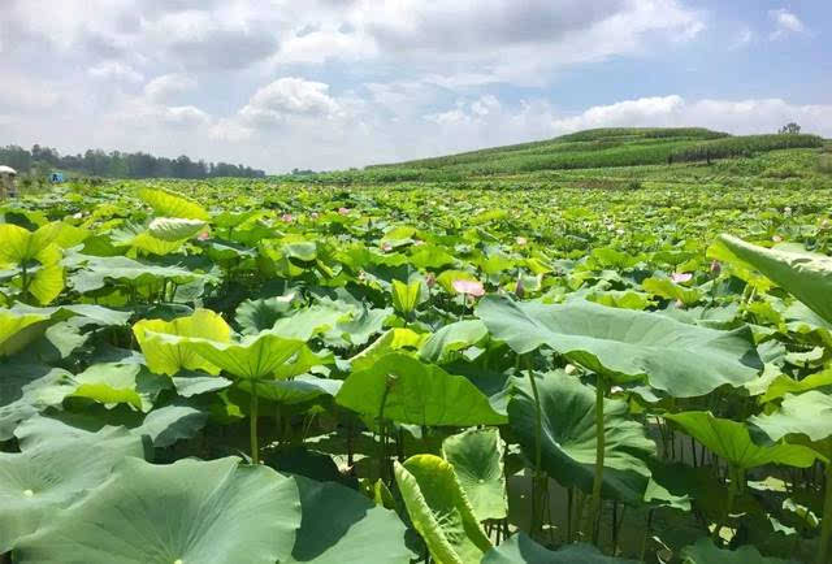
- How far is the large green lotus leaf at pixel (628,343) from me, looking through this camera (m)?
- 1.80 m
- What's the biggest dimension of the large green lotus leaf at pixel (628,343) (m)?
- 0.53 m
